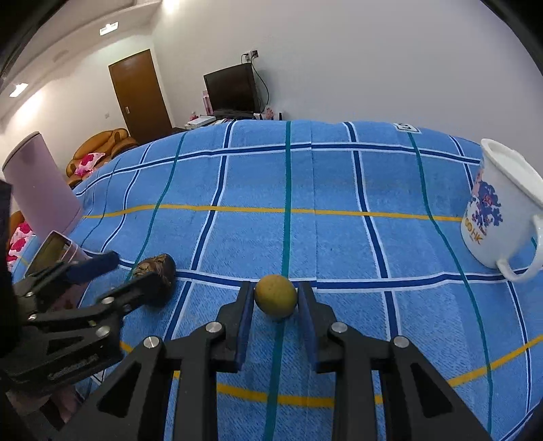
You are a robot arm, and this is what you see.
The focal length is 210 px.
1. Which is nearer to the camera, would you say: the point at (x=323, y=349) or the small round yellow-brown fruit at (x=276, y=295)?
The point at (x=323, y=349) is nearer the lens.
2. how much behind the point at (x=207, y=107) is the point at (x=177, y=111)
Around 98.7 cm, I think.
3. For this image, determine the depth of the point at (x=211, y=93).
I'd estimate 169.1 cm.
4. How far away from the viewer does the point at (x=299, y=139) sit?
Maybe 21.8 cm.
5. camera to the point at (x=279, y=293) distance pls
About 11.4 cm.
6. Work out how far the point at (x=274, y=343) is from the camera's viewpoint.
About 11.8 cm.
